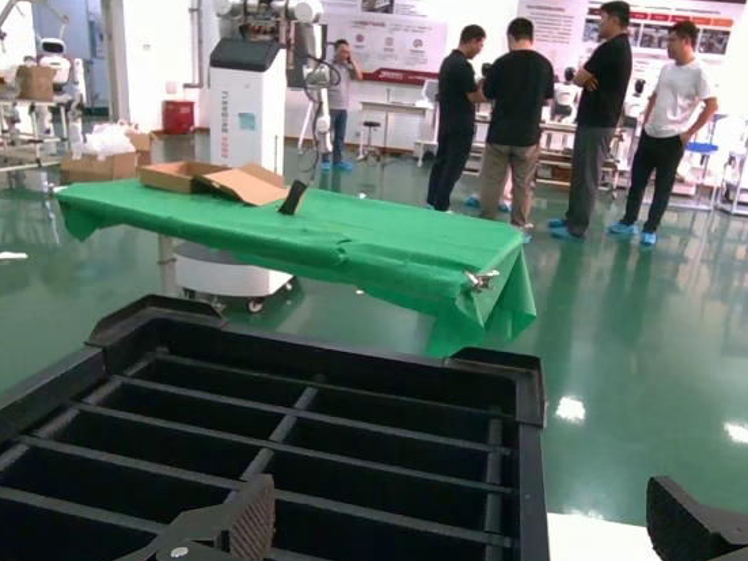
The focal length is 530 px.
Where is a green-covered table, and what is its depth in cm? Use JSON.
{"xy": [323, 245], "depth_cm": 89.2}
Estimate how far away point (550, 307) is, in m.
2.944
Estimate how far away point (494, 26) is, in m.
6.311
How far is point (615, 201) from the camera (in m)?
5.708
